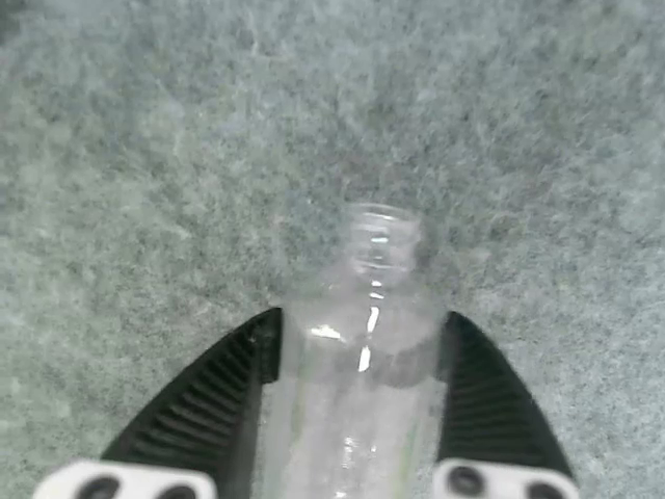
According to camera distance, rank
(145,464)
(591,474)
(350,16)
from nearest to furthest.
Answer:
(145,464) < (350,16) < (591,474)

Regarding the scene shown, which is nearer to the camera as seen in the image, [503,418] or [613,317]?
[503,418]

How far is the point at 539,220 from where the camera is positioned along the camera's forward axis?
13.8 centimetres

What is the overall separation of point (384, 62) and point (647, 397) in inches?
5.65

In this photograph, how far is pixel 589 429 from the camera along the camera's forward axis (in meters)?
0.17

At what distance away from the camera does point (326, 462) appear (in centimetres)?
14.8

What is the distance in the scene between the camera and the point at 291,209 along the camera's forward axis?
0.430 feet

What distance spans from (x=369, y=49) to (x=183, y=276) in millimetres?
80

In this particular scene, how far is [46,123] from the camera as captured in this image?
119 millimetres

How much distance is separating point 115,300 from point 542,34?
0.450 ft

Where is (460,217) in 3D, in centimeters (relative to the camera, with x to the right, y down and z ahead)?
(3.4, -0.9, 13.6)

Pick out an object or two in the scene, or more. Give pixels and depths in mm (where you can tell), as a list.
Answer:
- grey table (124,125): 120 mm
- clear bottle (366,373)

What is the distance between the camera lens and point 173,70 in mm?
117

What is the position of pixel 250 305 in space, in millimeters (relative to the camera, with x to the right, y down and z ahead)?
(-27, 16, 139)

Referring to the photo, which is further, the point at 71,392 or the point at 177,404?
the point at 71,392

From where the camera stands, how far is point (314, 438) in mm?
145

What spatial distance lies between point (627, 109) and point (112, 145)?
13.8 cm

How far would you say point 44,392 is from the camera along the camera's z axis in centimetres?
14.3
